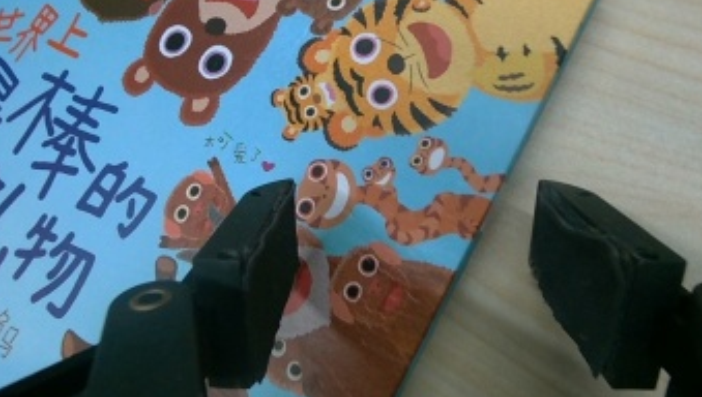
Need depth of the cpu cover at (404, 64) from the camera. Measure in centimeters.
no cpu cover in this image
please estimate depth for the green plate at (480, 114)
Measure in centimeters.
not found
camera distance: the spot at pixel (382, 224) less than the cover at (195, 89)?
yes
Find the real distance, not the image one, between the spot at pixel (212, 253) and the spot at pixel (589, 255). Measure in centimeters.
6
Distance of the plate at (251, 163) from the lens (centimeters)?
can't see any plate
